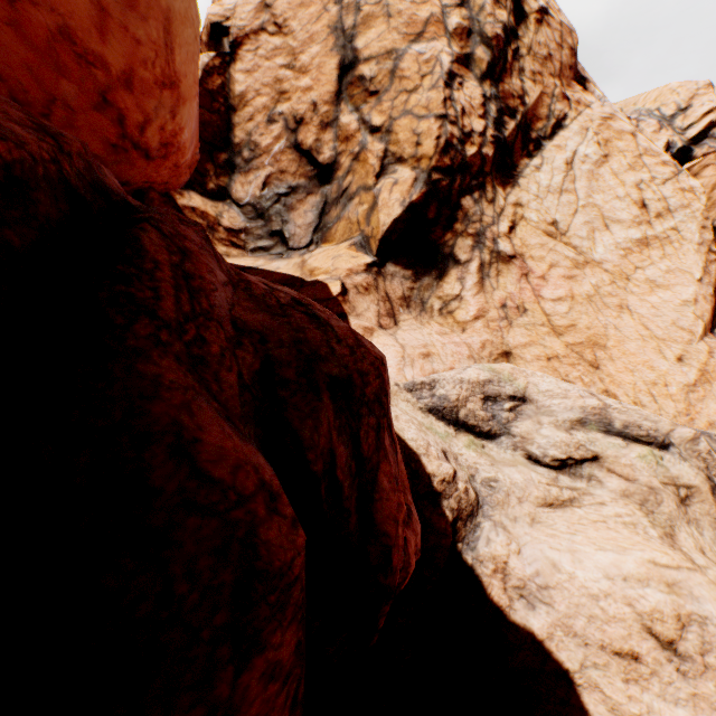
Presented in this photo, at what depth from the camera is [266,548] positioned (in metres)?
1.63

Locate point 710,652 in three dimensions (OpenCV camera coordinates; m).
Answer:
(4.33, 3.62, 4.39)

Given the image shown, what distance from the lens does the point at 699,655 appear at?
174 inches

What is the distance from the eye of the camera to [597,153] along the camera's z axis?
1655 centimetres

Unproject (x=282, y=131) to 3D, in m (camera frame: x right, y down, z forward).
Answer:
(-3.26, -9.77, 15.44)

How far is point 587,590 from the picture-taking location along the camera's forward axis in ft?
16.8

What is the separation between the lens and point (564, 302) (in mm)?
13281

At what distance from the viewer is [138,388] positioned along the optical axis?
1.78 meters

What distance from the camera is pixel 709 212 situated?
57.5ft

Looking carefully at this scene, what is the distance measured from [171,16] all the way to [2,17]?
6.72 ft

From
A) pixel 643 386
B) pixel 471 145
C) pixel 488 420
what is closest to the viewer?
pixel 488 420

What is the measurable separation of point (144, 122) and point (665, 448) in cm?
1034

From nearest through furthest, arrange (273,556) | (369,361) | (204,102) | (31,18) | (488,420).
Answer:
(273,556)
(369,361)
(31,18)
(488,420)
(204,102)

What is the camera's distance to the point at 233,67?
626 inches

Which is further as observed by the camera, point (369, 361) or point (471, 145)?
point (471, 145)

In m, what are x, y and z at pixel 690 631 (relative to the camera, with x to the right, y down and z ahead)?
(4.18, 3.44, 4.50)

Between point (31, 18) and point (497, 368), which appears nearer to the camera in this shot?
point (31, 18)

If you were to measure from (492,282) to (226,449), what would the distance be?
13.4 meters

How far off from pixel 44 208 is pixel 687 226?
2159 centimetres

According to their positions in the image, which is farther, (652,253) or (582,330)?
(652,253)

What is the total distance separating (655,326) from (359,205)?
11.7 meters

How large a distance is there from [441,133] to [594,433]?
38.4 feet

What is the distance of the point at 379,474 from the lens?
302 centimetres
